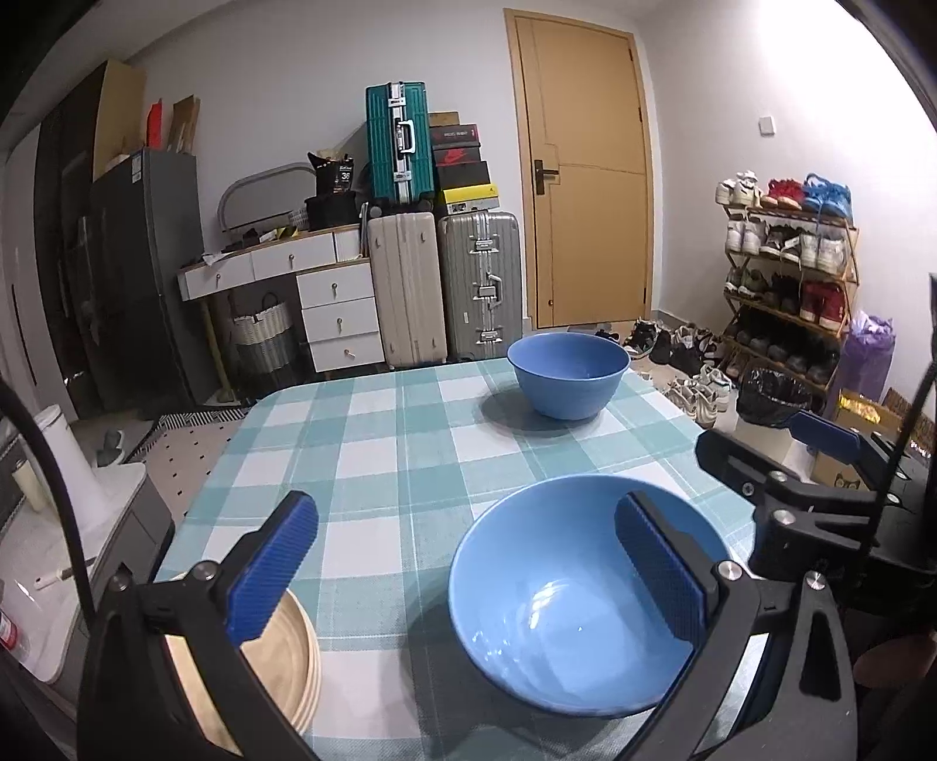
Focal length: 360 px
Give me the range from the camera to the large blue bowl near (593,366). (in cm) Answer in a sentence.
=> The range from the camera to the large blue bowl near (593,366) is 52.3 cm.
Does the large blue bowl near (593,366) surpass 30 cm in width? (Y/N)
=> N
